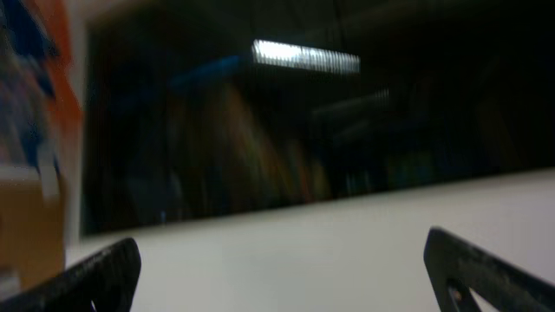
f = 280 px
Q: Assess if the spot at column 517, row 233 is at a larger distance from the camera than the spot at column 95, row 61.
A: No.
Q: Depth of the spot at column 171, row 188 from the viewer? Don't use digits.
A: Eighty-three centimetres.
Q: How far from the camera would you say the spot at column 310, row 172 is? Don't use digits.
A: Sixty-seven centimetres.
